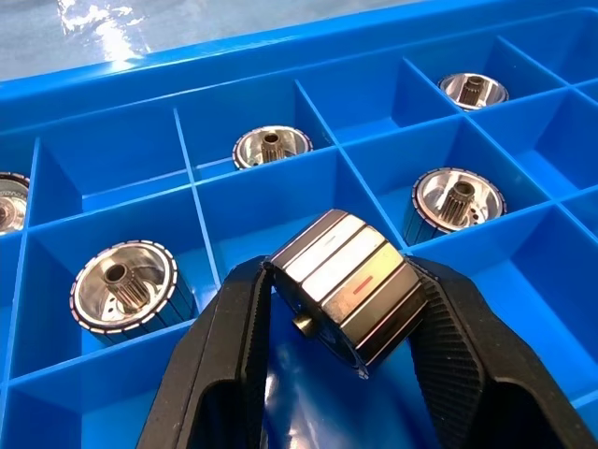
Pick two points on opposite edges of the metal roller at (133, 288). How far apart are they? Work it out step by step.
Real size ≈ 3.2 cm
Endpoints: (71, 309), (179, 273)
Size in pixels = √((179 − 71)² + (309 − 273)²) = 114 px
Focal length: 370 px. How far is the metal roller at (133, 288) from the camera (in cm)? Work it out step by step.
Distance = focal length × real size ÷ size in pixels = 370 × 3.2 ÷ 114 = 10.4 cm
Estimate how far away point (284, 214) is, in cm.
14.6
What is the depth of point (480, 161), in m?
0.142
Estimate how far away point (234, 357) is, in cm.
6.3
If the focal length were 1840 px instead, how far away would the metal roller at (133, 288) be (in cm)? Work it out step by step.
Distance = focal length × real size ÷ size in pixels = 1840 × 3.2 ÷ 114 = 51.6 cm
